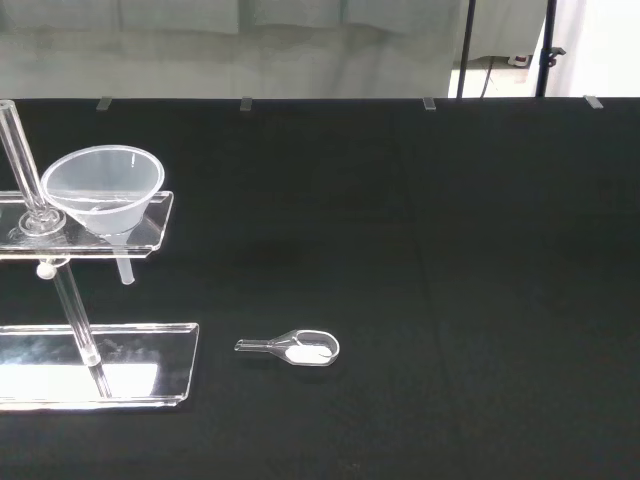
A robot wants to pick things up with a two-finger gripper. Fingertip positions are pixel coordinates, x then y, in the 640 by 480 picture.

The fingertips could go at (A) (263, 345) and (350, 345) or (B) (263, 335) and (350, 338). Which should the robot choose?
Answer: A

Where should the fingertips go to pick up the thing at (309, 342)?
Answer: [[301, 365], [315, 324]]

